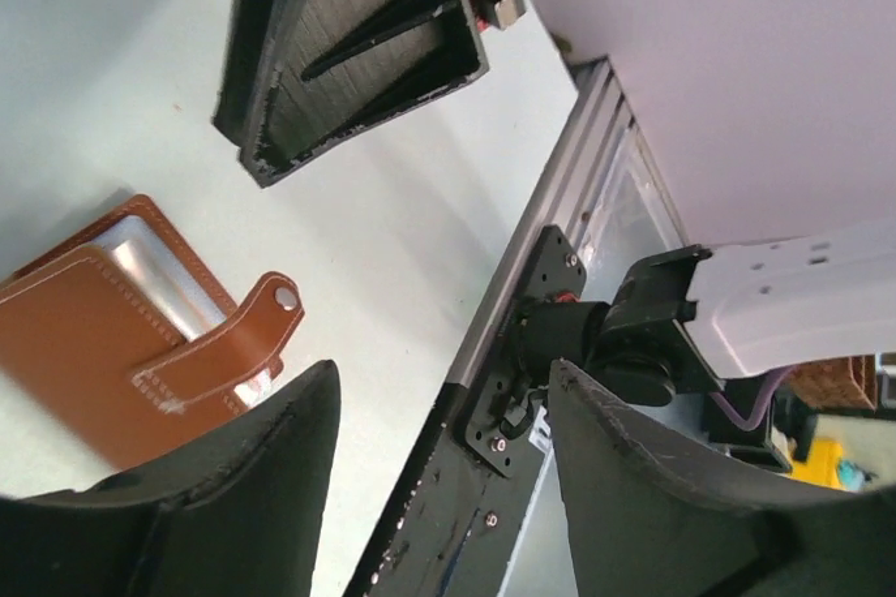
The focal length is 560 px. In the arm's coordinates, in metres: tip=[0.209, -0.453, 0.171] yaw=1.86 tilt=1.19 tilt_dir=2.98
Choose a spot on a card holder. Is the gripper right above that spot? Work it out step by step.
Card holder: at (67, 327)
Going straight down, the gripper lands at: (195, 370)
Offset right in the image ≈ -0.059 m
Offset up in the image ≈ 0.015 m
Image right, in the arm's axes = (cos(yaw), sin(yaw)) = (cos(1.86), sin(1.86)) = (-0.285, 0.958)
Image up, in the arm's axes = (-sin(yaw), cos(yaw)) = (-0.958, -0.285)
Move = offset right × image right + offset up × image up = -0.059 × (-0.285, 0.958) + 0.015 × (-0.958, -0.285) = (0.002, -0.061) m
Goal = tip + move = (0.209, -0.453) + (0.002, -0.061) = (0.211, -0.514) m
Distance to move = √(0.002² + (-0.061)²) = 0.061 m
Lined up (within 0.02 m)? 0.061 ≥ 0.02, so no
